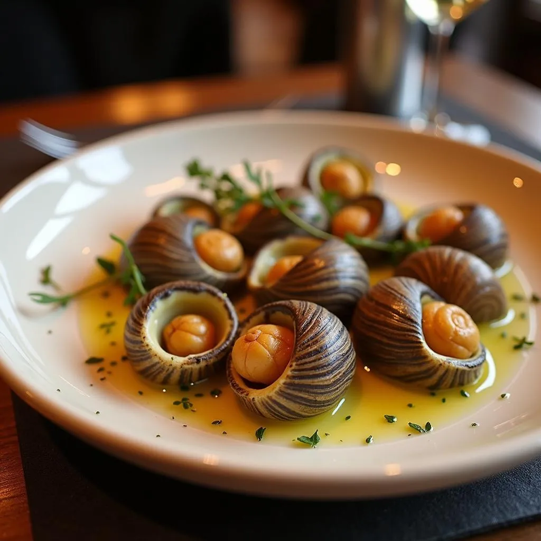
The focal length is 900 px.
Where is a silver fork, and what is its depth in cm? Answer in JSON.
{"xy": [47, 139], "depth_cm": 51.1}
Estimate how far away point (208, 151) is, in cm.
48.0
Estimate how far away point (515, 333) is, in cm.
37.0
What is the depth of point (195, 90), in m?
0.599
